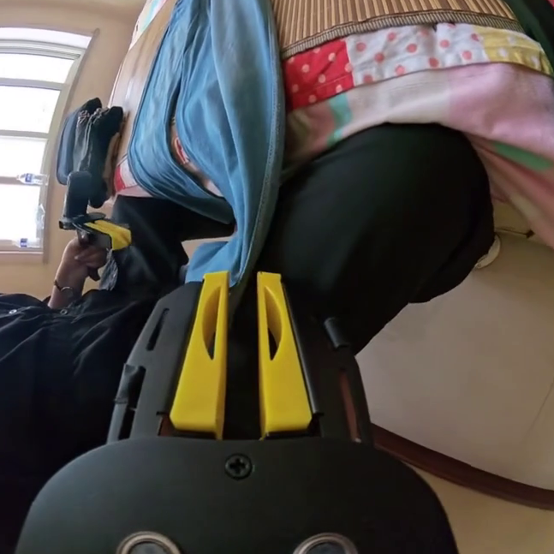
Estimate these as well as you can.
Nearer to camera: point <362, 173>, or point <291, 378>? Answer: point <291, 378>
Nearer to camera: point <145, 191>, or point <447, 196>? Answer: point <447, 196>
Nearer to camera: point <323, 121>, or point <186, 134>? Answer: point <323, 121>
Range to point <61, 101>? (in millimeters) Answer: 1072 mm
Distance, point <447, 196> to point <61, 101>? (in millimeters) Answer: 2392 mm
